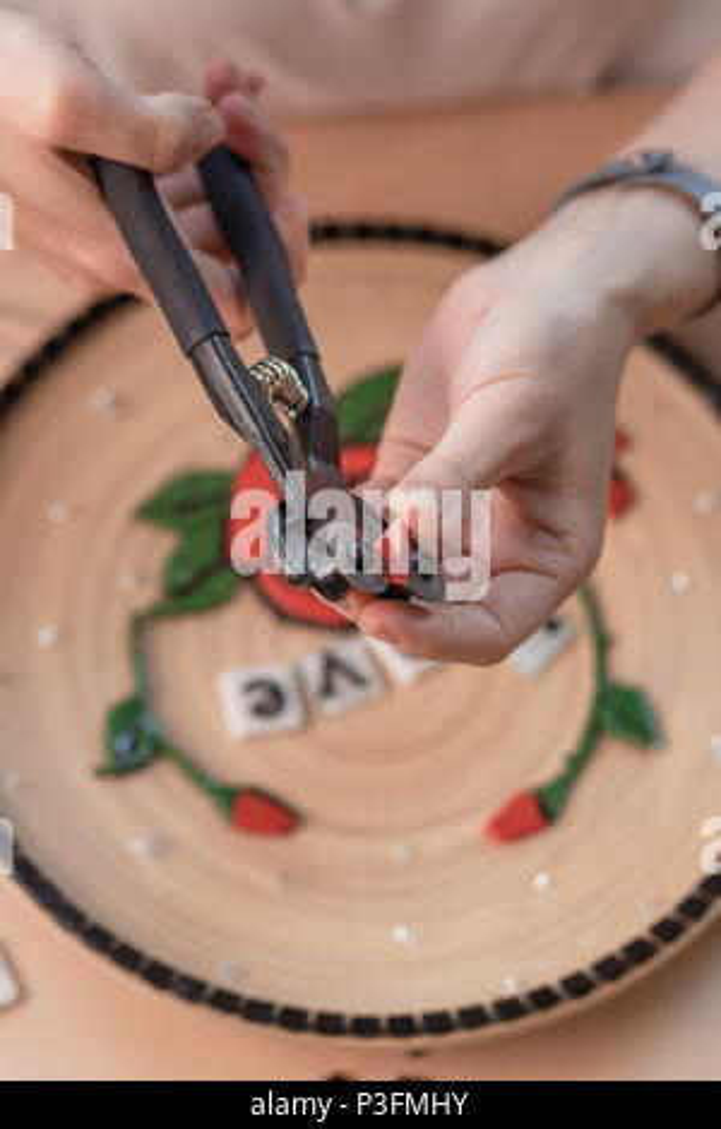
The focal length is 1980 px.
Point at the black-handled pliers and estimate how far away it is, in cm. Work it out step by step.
Location: (275, 383)
Edge pixels: (116, 162), (376, 594)
Apparent span = sqrt((376 - 116)^2 + (594 - 162)^2) = 504 px
Real span: about 16.0 cm
Distance = focal length * real span / apparent span = 1980 * 16.0 / 504 = 62.9 cm
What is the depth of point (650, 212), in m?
0.76
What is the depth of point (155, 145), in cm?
65.1
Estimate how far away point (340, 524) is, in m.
0.60
